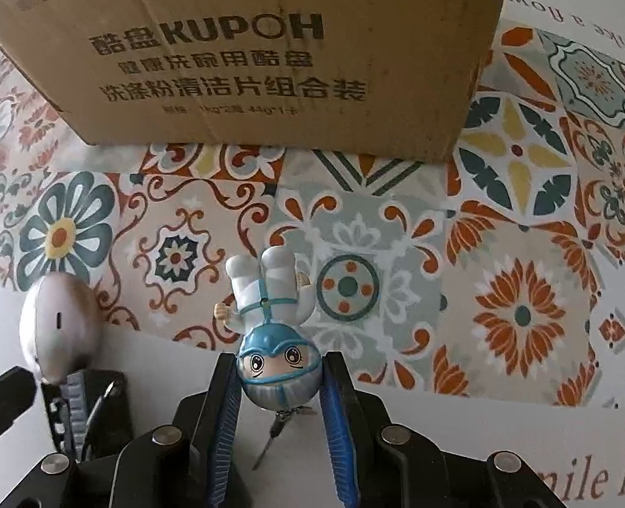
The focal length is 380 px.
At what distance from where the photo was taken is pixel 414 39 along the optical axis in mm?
120

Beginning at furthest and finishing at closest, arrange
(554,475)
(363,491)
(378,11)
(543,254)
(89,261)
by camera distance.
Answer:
(89,261) > (543,254) > (554,475) > (378,11) > (363,491)

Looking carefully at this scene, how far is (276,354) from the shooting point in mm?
101

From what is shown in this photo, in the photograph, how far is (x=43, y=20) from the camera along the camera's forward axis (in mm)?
111

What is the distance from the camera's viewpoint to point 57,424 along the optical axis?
15.0 cm

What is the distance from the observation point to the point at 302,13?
114mm

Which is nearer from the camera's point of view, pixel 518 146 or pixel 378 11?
pixel 378 11

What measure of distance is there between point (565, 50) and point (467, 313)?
25.1 cm

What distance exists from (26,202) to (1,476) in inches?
7.87

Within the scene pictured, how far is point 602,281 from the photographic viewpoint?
6.51 inches

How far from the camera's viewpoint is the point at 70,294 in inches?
6.42

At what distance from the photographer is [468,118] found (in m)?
0.206

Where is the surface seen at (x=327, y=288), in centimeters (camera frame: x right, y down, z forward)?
(0.7, 1.6, 17.8)

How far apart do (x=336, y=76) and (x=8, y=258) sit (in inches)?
9.69

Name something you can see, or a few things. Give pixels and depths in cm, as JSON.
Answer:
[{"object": "table", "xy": [538, 434], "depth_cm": 14.4}, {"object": "little figurine", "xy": [272, 332], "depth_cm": 10.5}, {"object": "cardboard box", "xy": [274, 34], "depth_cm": 12.4}]

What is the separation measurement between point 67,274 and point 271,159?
0.429 feet

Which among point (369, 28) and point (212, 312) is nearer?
point (369, 28)

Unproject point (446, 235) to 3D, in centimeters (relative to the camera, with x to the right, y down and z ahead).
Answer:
(6.8, -1.0, 18.2)
